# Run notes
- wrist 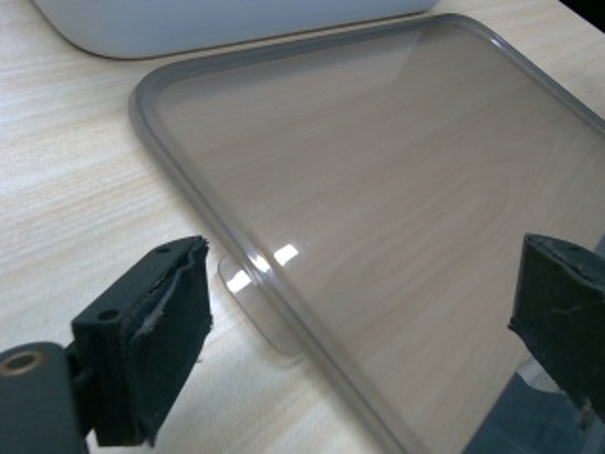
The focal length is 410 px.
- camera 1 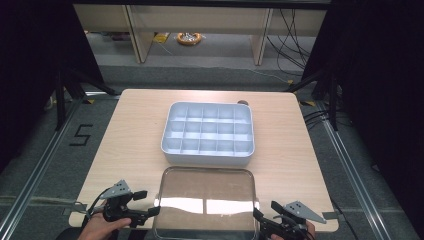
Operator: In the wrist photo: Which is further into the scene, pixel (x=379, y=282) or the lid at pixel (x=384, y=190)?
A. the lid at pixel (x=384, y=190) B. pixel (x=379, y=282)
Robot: A
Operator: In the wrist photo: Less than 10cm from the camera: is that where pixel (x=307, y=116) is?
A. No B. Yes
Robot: A
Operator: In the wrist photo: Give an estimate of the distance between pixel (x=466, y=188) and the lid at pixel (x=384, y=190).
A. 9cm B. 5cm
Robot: B
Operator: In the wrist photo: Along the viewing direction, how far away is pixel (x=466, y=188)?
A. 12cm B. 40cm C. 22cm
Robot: C
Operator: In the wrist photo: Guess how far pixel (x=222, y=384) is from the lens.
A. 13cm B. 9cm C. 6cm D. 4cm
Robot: A
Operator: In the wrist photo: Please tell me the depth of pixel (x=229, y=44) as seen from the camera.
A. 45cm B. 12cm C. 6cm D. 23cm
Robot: D
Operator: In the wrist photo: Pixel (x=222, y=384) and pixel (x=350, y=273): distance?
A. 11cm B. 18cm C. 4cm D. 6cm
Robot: D
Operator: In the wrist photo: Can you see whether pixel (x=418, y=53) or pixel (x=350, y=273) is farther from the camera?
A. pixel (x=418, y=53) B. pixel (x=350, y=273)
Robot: A
